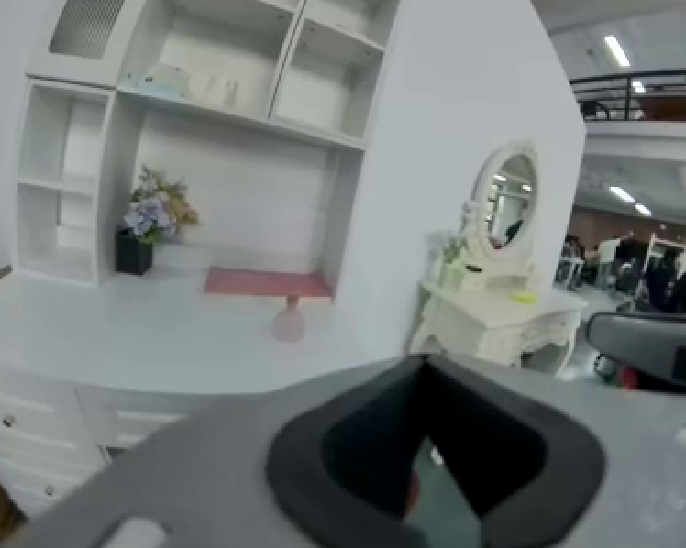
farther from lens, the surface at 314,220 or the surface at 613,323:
the surface at 314,220
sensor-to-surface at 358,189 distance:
100.6cm
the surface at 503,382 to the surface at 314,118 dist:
117.1cm
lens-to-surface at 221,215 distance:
103.9cm
